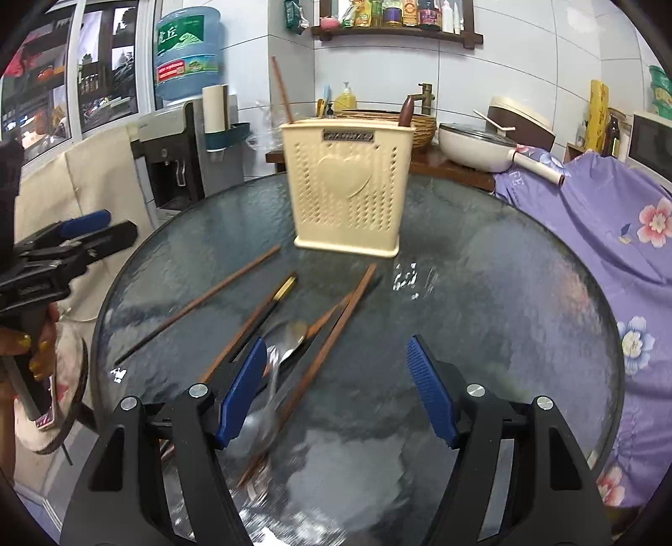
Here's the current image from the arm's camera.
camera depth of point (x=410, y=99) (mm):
249
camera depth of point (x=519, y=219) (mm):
427
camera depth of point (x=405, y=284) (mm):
276
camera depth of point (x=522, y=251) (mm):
333
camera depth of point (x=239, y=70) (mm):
731
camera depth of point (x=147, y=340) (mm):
207
